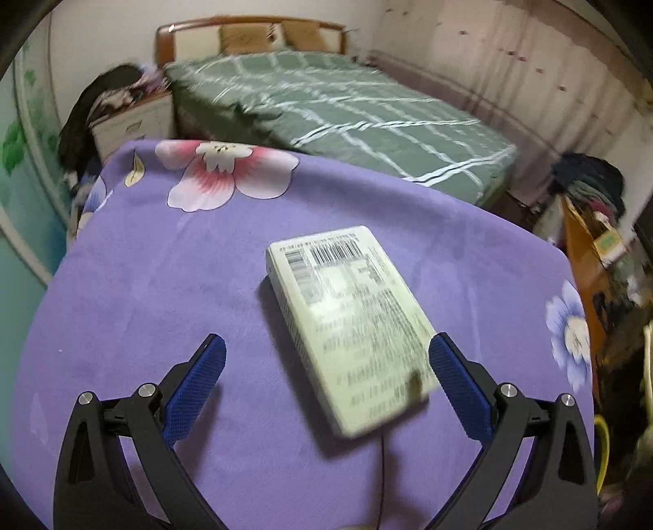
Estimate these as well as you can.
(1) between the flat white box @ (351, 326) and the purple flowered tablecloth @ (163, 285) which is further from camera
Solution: purple flowered tablecloth
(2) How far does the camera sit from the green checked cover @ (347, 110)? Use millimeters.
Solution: 877
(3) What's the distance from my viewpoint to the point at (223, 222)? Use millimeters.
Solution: 197
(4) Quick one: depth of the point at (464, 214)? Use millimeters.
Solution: 228
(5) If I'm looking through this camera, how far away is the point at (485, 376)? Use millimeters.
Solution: 71
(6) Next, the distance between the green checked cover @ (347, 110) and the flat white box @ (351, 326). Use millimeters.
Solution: 1011
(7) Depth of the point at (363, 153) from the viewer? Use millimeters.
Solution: 640
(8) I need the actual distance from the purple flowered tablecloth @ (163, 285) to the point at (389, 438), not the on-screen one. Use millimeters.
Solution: 181
